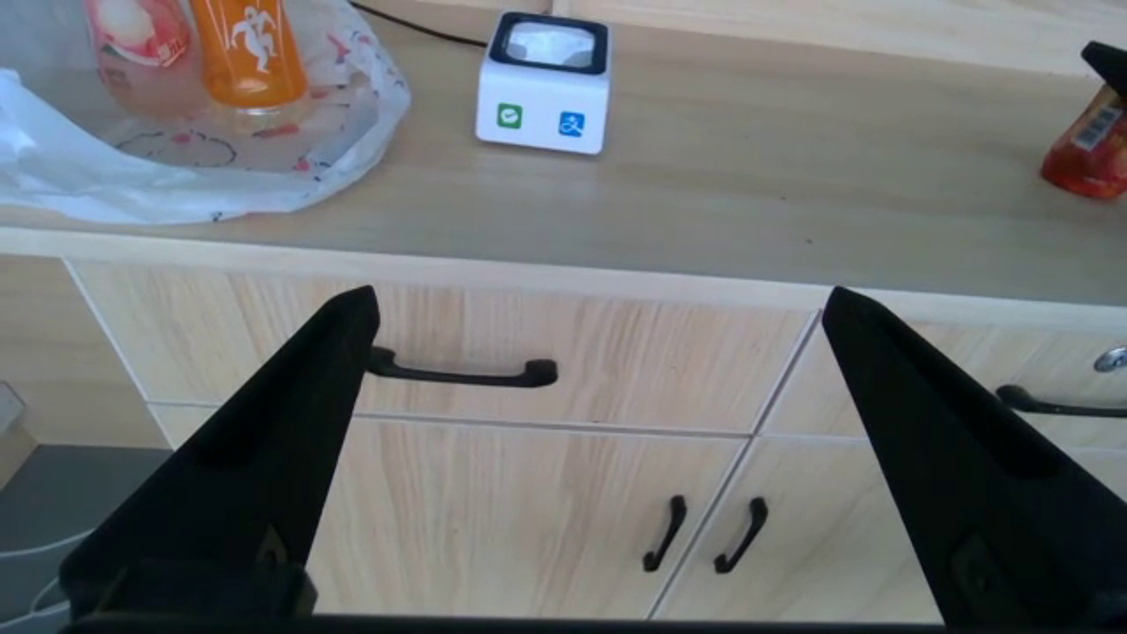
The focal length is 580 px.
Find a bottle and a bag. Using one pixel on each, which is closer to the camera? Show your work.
Bottle: pixel (256, 81), depth ≈ 38.8 cm
Bag: pixel (108, 166), depth ≈ 26.8 cm
Depths: 26.8 < 38.8
Closer: bag
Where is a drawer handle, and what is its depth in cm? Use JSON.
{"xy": [541, 372], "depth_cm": 37.9}
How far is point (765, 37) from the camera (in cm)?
70.5
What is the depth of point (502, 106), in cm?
41.1
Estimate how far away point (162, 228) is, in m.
0.312
